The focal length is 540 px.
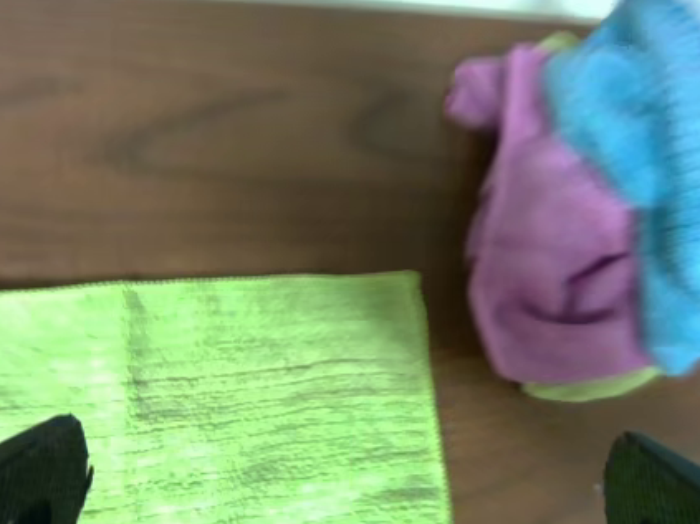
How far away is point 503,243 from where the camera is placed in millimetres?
274

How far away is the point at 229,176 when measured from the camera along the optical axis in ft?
0.968

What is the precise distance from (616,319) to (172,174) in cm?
24.3

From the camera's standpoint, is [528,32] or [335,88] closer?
[335,88]

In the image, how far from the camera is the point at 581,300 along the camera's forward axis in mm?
273

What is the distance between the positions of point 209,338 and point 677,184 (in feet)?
0.745

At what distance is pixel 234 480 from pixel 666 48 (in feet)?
0.927

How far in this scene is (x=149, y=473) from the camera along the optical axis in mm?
241

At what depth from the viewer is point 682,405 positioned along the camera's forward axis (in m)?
0.317

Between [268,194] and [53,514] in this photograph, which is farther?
[268,194]

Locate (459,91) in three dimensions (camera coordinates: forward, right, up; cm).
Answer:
(33.8, 6.8, 10.6)

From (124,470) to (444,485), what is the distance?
0.155 m

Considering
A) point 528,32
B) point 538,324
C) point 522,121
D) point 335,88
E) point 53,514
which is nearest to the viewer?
point 53,514

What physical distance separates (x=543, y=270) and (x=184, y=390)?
0.609 ft

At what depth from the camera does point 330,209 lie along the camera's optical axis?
303 mm

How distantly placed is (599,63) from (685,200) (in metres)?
0.075

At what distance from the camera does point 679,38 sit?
0.816 feet

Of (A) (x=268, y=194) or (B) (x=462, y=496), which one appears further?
(A) (x=268, y=194)

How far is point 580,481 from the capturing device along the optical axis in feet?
0.947

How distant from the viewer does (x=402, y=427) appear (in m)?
0.275

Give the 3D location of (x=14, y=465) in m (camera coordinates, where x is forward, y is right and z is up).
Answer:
(0.075, -0.048, -0.029)

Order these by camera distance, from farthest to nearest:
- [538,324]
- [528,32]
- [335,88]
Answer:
1. [528,32]
2. [335,88]
3. [538,324]

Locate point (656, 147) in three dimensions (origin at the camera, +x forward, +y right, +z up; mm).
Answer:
(242, 137, 51)
